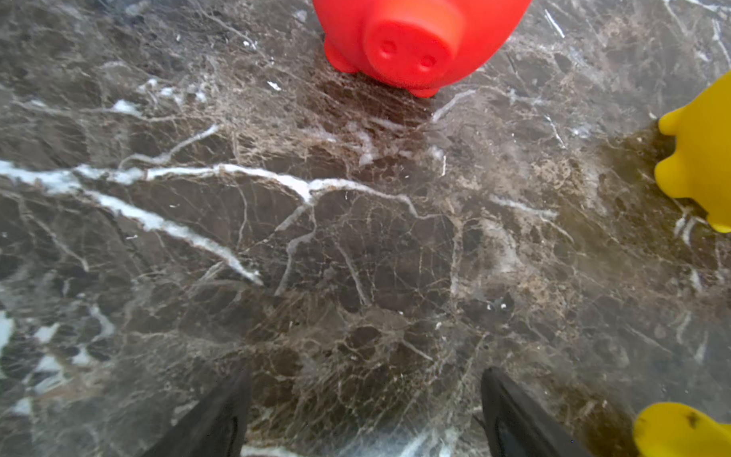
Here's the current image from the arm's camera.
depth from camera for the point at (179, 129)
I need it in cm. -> 13.0 cm
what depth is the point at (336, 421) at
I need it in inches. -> 4.5 in
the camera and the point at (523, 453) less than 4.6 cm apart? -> No
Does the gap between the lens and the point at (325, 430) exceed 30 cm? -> No
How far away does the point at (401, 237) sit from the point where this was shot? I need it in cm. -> 14.2 cm
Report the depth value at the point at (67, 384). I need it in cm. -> 9.8 cm
